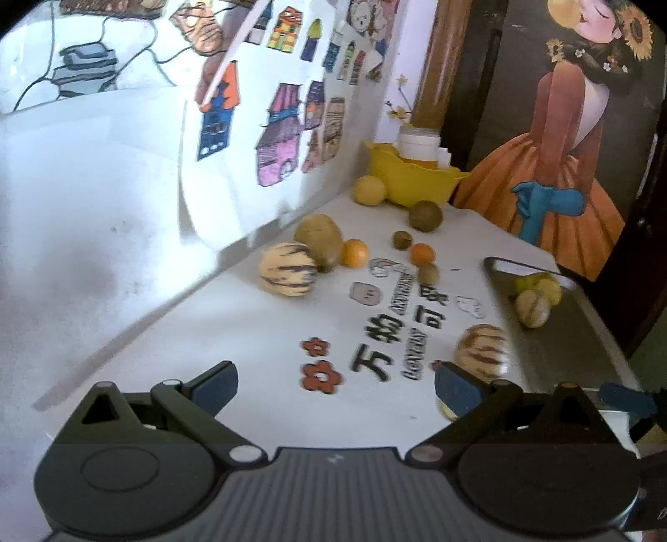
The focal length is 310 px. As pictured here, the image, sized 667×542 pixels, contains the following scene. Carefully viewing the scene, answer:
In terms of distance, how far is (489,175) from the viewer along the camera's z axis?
799 mm

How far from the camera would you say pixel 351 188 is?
607mm

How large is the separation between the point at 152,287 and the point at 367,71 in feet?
1.52

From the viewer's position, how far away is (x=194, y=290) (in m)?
0.26

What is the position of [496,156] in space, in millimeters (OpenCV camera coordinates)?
(473, -390, 764)

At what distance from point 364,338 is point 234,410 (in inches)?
5.04

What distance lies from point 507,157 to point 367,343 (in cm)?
81.3

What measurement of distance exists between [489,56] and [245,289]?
2.986 feet

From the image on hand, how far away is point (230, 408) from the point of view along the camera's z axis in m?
0.18

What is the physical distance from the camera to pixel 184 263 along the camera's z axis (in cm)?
23.9

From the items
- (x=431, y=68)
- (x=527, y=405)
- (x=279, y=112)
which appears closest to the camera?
(x=527, y=405)

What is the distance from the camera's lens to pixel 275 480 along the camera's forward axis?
49 millimetres

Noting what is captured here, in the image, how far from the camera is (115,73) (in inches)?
4.08

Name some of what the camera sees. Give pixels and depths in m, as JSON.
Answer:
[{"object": "desk", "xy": [249, 334], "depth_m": 0.236}]

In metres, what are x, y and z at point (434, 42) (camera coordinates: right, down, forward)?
(0.220, -0.551, 0.500)

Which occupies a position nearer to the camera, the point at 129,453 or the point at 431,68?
the point at 129,453

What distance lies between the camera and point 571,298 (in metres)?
0.41

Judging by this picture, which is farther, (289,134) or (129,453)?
(289,134)
